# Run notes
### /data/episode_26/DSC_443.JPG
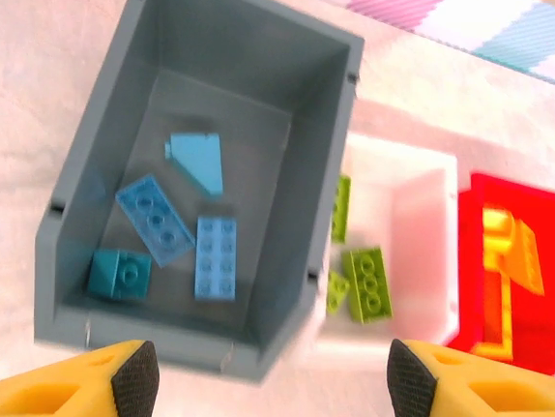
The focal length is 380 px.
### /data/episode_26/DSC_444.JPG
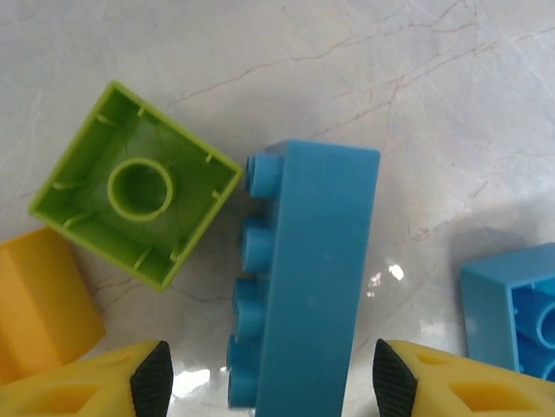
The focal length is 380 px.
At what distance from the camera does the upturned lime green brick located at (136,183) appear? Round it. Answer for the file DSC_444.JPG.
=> Around 9 cm.
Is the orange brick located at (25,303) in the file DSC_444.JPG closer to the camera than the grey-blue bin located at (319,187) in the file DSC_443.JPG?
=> Yep.
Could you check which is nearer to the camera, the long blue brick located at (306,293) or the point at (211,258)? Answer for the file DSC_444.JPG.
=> The long blue brick located at (306,293).
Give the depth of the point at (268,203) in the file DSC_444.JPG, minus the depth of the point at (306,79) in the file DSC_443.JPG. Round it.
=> -22 cm.
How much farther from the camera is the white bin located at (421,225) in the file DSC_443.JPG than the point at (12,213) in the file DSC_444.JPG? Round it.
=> 24 cm.
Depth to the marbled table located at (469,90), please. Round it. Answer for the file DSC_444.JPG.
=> Around 11 cm.
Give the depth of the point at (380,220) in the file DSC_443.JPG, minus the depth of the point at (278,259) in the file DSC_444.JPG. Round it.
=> 30 cm.
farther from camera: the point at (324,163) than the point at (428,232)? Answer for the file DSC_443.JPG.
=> Nope.
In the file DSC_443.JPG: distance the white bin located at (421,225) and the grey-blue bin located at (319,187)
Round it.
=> Around 14 cm.
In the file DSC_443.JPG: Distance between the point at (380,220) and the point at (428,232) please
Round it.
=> Around 6 cm.
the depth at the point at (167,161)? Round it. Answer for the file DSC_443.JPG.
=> Around 32 cm.
